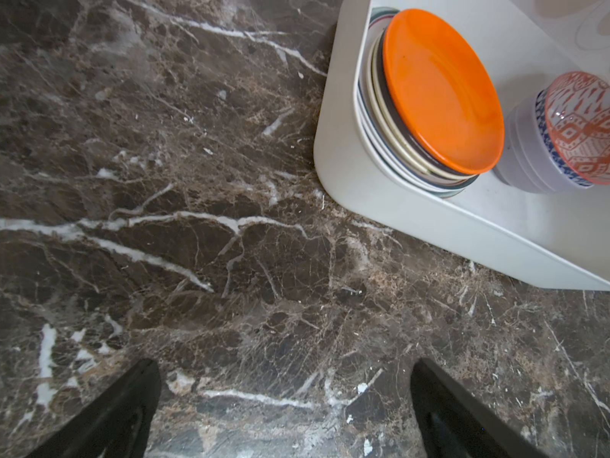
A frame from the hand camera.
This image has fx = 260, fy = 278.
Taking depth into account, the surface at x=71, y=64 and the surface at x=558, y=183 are 17.8 in apart.
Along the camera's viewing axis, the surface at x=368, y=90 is 8.9 in out.
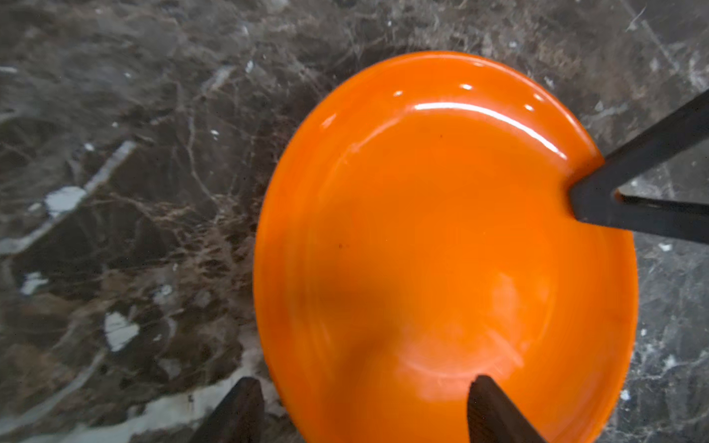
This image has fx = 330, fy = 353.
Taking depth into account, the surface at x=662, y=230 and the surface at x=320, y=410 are 5.5 in apart.
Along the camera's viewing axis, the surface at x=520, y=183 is 5.6 in out.
